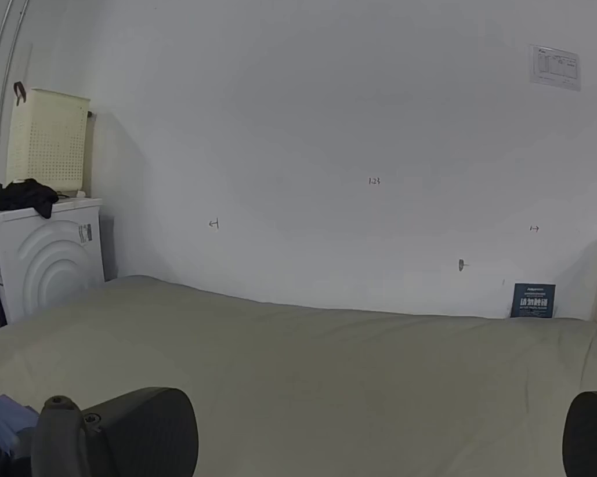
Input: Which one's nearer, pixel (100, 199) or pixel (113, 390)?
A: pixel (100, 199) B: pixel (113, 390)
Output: B
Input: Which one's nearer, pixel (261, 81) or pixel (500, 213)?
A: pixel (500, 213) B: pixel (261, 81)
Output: A
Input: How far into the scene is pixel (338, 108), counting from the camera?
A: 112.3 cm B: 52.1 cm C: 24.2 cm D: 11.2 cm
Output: A
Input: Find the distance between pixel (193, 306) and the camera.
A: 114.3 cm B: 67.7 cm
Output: A
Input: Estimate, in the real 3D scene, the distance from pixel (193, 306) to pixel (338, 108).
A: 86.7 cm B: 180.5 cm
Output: A
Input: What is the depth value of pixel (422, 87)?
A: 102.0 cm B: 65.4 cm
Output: A
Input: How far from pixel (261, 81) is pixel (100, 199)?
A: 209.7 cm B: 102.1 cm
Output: B
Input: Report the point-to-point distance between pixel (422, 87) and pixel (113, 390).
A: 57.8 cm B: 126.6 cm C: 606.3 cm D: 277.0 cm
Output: B
